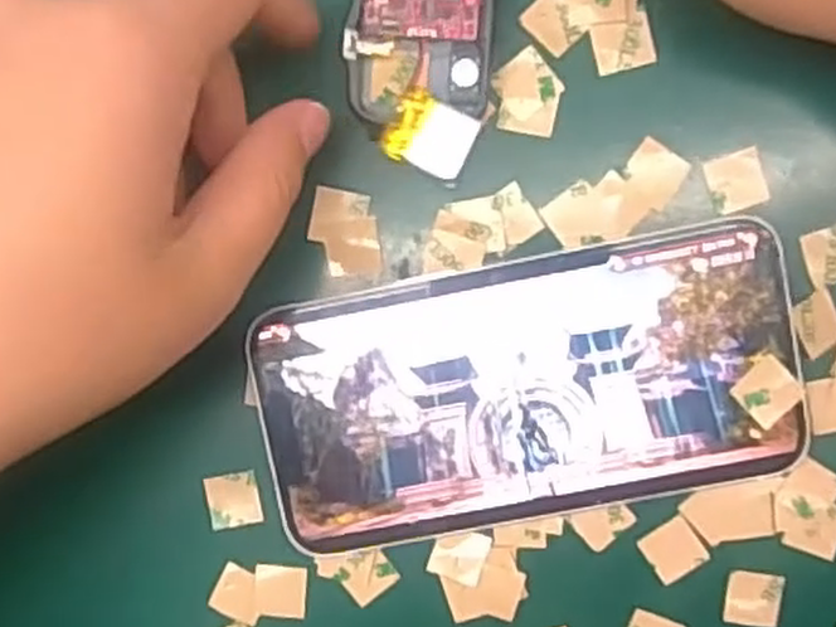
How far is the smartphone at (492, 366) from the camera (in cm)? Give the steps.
Opposite edges: (263, 437), (795, 334)
True span across the view ≈ 14.9 cm
Apparent span = sqrt((795 - 263)^2 + (437 - 334)^2) = 542 px
Focal length ≈ 950 px
Distance = focal length * true span / apparent span = 950 * 14.9 / 542 = 26.1 cm
